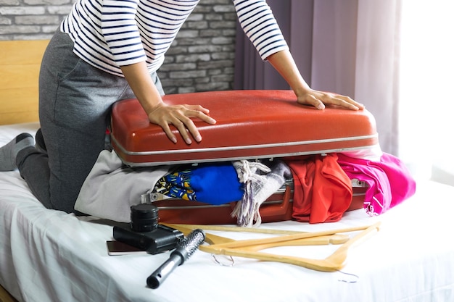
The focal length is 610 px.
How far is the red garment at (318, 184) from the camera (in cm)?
148.3
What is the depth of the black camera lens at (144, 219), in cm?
131.1
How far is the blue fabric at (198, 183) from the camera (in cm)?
141.4
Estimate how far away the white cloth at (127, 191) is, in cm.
145.1
